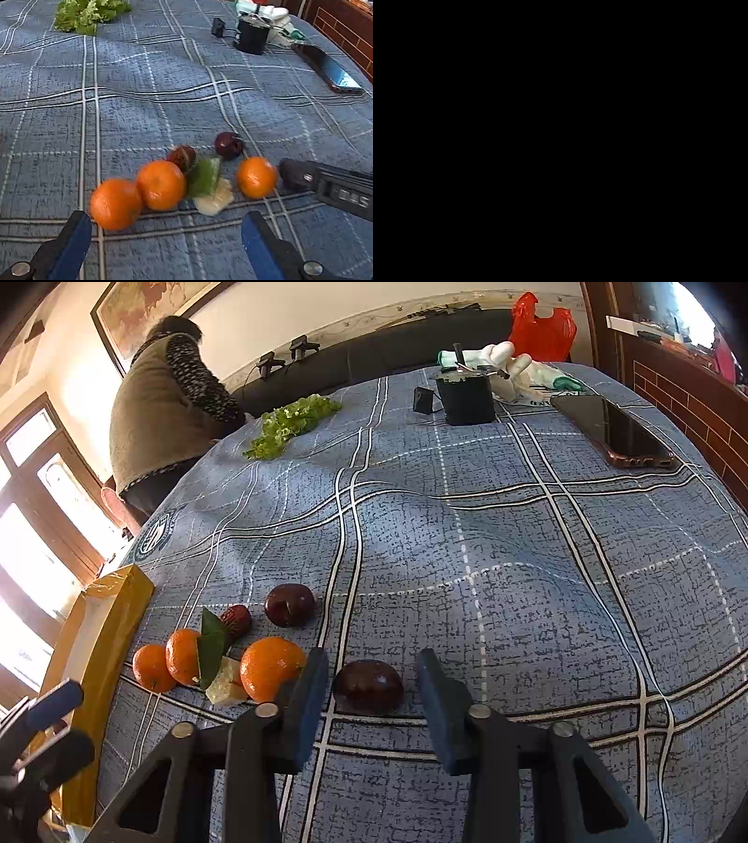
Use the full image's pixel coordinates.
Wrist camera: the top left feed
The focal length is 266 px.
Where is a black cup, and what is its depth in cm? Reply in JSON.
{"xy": [252, 34], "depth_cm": 39.3}
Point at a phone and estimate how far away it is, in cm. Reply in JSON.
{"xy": [327, 67], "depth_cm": 40.3}
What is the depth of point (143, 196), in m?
0.187
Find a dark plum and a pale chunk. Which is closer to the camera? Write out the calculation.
Dark plum: pixel (228, 145), depth ≈ 23.5 cm
Pale chunk: pixel (214, 199), depth ≈ 19.7 cm
Comparison: 19.7 < 23.5
Closer: pale chunk
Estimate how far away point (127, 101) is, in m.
0.275
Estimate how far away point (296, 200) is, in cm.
22.0
